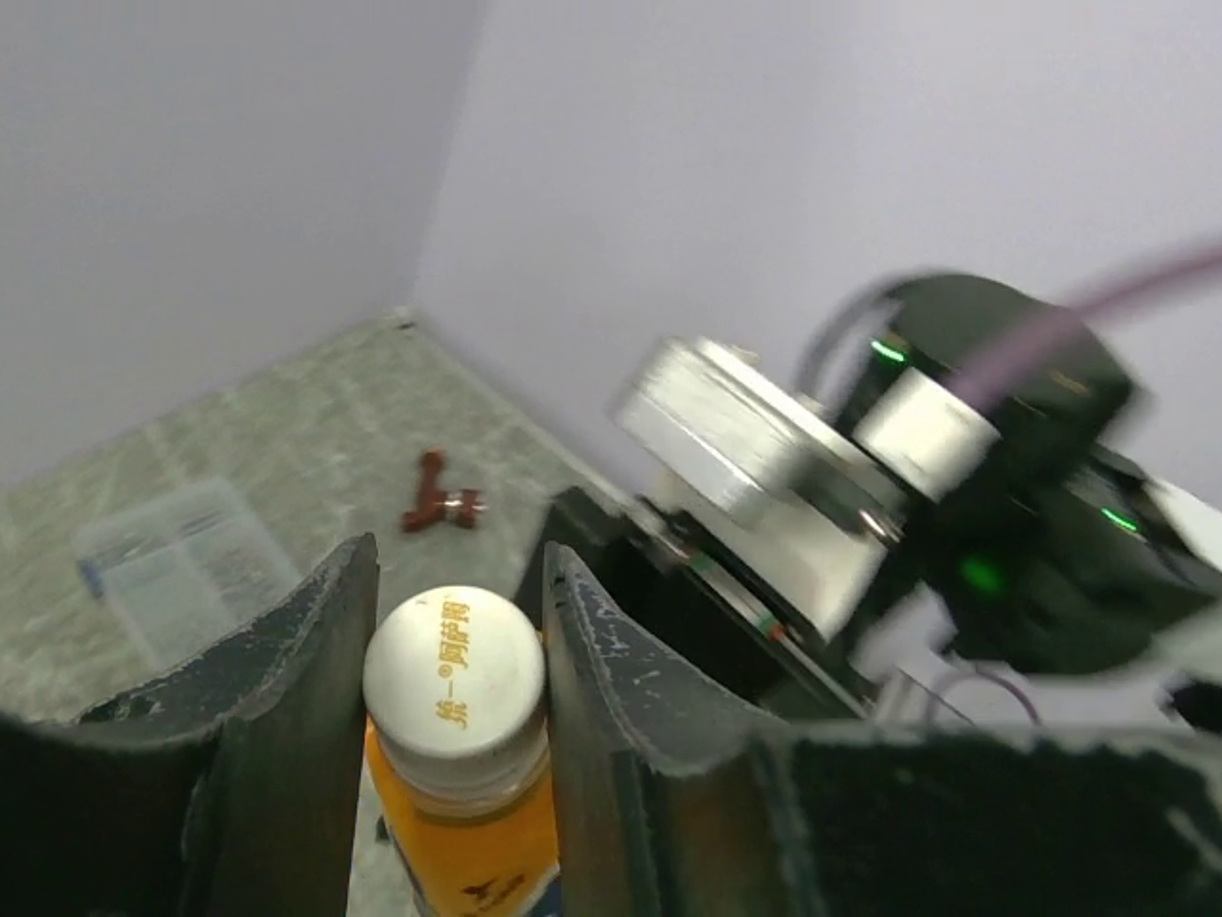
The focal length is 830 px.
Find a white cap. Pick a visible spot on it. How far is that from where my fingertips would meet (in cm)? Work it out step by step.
Where the fingertips would meet: pixel (466, 560), depth ~ 14.9 cm
White cap: pixel (453, 667), depth ~ 12.6 cm
Forward = object depth - fingertip depth = 12.6 - 14.9 = -2.3 cm
Right of the fingertips ~ -0.1 cm
Down from the fingertips ~ 1.4 cm
Straight-line distance = sqrt(forward**2 + right**2 + down**2) = sqrt((-2.3)**2 + (-0.1)**2 + 1.4**2) = 2.7 cm
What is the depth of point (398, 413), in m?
0.915
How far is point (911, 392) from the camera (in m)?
0.164
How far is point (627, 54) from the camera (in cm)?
74.6
